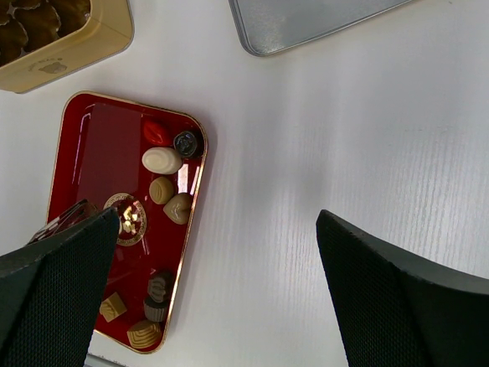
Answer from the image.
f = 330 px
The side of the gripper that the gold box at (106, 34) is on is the left.
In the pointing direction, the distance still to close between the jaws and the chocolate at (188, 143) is 13 centimetres.
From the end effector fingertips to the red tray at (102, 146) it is 23 centimetres.
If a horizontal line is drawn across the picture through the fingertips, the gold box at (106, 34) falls above it.
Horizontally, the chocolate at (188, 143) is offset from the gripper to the left.
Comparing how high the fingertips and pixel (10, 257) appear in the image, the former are higher.
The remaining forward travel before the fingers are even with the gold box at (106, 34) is 21 centimetres.
